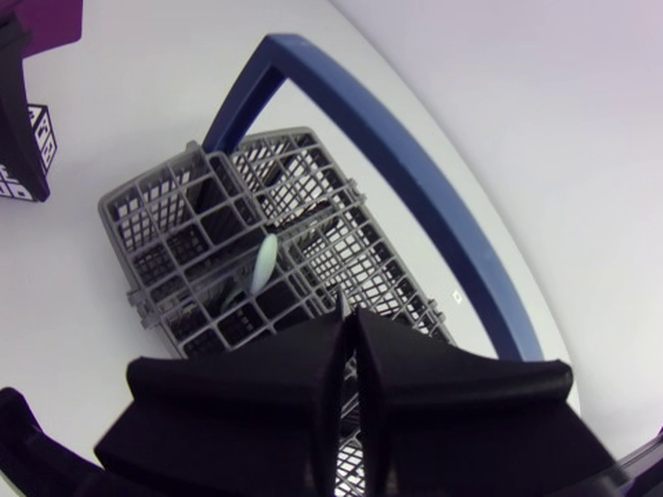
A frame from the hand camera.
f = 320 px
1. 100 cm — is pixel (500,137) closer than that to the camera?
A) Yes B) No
A)
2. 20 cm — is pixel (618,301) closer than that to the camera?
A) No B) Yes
A)
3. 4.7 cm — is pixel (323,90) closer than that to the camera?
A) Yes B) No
B)
